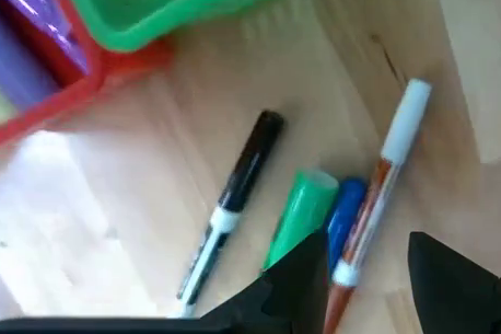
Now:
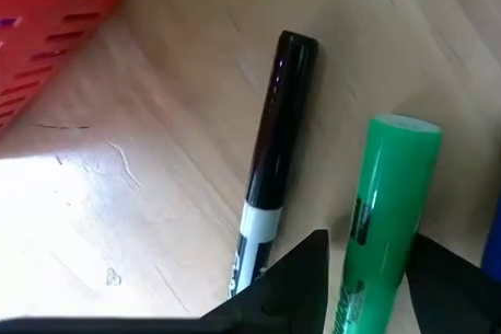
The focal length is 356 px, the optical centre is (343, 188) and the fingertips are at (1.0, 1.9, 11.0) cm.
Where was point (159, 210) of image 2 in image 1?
[157, 194]
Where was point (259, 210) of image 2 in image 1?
[226, 211]
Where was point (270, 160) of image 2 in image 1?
[239, 182]
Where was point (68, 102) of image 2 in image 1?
[115, 113]
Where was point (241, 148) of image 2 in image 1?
[223, 166]
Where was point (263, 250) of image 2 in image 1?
[222, 237]
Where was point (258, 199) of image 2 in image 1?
[227, 205]
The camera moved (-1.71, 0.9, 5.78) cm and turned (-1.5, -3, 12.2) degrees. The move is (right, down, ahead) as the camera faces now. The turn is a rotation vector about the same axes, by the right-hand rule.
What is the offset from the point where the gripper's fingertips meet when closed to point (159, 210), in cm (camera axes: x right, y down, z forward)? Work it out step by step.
Same point in image 1: (157, 194)
Lens distortion: small
With the camera's turn undone = (157, 194) rotated by (1.5, 3, -12.2) degrees = (185, 221)
Shift in x = 185 - 159 = 26 px
Pixels from centre = 185 - 343 = -158 px
Depth = (focal length × move right - pixels from centre × move ahead) / shift = (356 × (-1.71) - (-158) × 5.78) / 26 = (-608.76 - (-913.24)) / 26 = 304.48 / 26 = 11.7 cm
Right of the camera = (x - centre x) × depth / focal length = (159 - 343) × 11.7 / 356 = -6.0 cm
Down from the camera = (y - centre y) × depth / focal length = (210 - 188) × 11.7 / 356 = 0.7 cm
Offset = (right, down, depth) - fingertips = (-6.0, 0.7, 11.7) - (1.0, 1.9, 11.0) = (-7.0, -1.2, 0.7) cm
Between the fingers? no
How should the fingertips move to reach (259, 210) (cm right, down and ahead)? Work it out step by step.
Same point in image 1: (226, 211)
Lens distortion: small, but the point shifts too little to triangulate reliably
Depth ≈ 10.0 cm
Right of the camera = (x - centre x) × depth / focal length = (259 - 343) × 10.0 / 356 = -2.4 cm
Down from the camera = (y - centre y) × depth / focal length = (210 - 188) × 10.0 / 356 = 0.6 cm
Offset = (right, down, depth) - fingertips = (-2.4, 0.6, 10.0) - (1.0, 1.9, 11.0) = (-3.4, -1.3, -1.0) cm
Between the fingers? maybe
